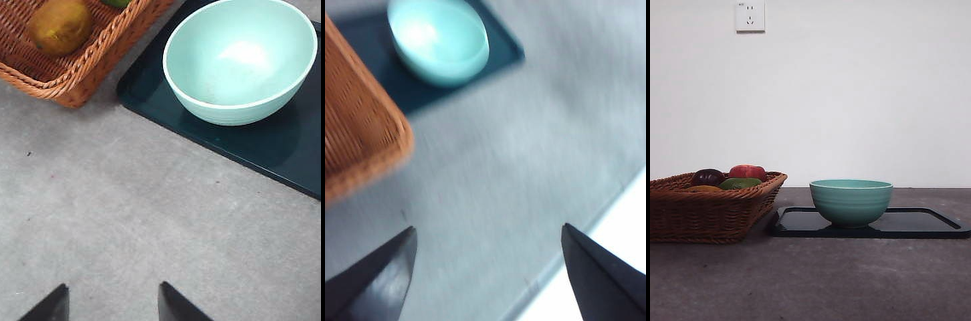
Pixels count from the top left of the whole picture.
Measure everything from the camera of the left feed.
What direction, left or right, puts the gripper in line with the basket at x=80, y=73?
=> To reach the basket at x=80, y=73, the hand has to go left.
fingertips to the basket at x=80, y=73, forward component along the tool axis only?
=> The gripper's remaining advance to be level with the basket at x=80, y=73 is 10.5 in.
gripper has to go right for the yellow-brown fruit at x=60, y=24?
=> no
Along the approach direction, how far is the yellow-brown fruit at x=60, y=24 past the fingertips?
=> Along the tool axis, the yellow-brown fruit at x=60, y=24 sits beyond the tool tip by 13.4 in.
